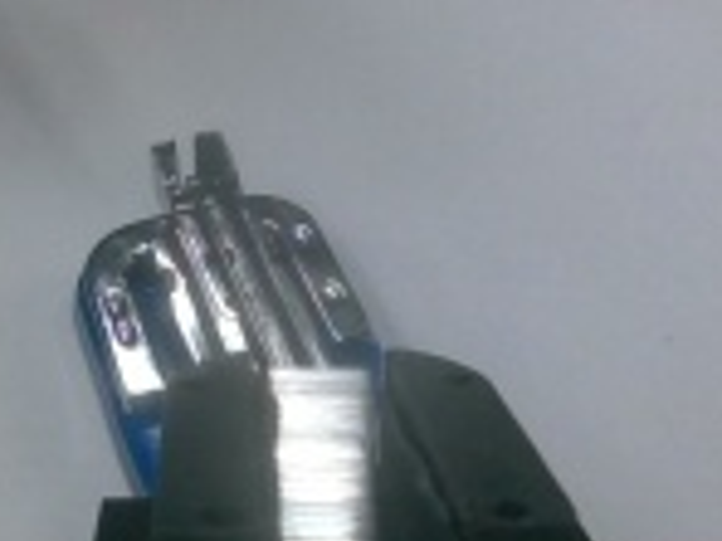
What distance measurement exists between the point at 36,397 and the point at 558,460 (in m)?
0.109

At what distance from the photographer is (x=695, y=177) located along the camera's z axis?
0.278 metres

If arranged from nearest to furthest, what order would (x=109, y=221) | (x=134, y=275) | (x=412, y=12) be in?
(x=134, y=275)
(x=109, y=221)
(x=412, y=12)

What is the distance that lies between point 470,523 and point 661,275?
0.190m

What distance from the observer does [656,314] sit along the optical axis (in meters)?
0.247

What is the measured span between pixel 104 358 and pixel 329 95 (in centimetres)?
11.3

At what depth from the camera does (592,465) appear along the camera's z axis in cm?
21.8

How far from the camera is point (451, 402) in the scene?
0.306 feet

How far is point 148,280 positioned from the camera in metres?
0.221

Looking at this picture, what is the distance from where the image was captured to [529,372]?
23.3 cm

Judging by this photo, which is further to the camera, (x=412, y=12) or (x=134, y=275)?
(x=412, y=12)

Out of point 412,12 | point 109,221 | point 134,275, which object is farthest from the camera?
point 412,12

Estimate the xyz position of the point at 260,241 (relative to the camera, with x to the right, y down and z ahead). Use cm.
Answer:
(-2.1, -0.6, 22.0)

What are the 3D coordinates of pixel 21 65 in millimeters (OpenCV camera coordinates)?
(-96, -58, 297)

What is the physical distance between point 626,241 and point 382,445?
182mm

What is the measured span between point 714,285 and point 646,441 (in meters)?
0.049

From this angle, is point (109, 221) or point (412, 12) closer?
point (109, 221)

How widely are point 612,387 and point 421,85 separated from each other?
0.351 ft

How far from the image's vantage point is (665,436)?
0.224 meters

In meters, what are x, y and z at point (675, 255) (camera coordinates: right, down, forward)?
(0.072, -0.003, 0.260)

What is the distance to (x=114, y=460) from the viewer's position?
0.690 feet

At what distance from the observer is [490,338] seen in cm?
23.9
